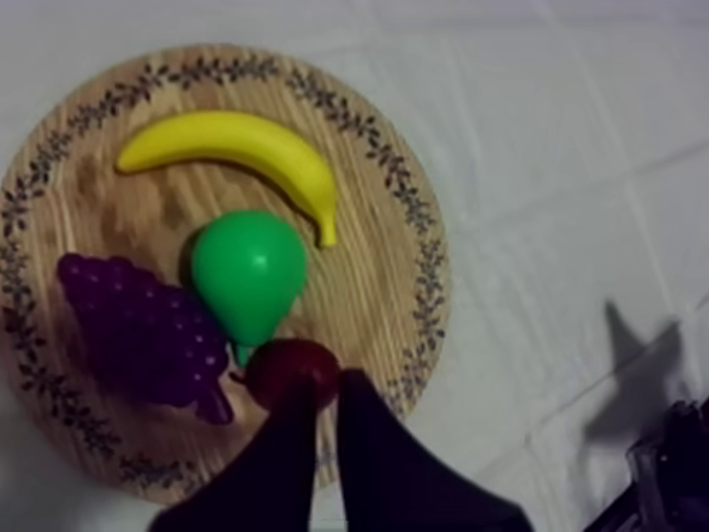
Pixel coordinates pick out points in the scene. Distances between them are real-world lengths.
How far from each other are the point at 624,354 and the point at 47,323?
49.7cm

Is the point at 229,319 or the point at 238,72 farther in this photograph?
the point at 238,72

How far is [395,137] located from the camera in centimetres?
41.4

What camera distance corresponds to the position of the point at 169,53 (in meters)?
0.361

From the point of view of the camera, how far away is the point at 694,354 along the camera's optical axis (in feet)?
1.733

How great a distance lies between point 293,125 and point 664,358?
0.440m

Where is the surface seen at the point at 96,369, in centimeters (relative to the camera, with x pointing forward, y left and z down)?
(31.6, 16.3, 6.6)

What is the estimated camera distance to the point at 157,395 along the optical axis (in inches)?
11.98

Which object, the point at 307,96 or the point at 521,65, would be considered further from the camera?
the point at 521,65

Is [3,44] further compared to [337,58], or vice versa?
[337,58]

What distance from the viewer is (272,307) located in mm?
322

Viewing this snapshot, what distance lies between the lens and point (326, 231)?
1.239 ft

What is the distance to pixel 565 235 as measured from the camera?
48.0 centimetres

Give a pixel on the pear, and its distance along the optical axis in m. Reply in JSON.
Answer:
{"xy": [248, 270], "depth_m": 0.311}

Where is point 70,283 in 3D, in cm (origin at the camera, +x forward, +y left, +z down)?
(29.6, 16.9, 1.0)

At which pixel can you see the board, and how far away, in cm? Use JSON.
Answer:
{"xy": [391, 283], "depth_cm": 39.9}

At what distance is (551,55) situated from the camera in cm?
52.3

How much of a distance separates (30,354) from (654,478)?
523mm

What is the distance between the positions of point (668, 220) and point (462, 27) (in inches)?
12.37
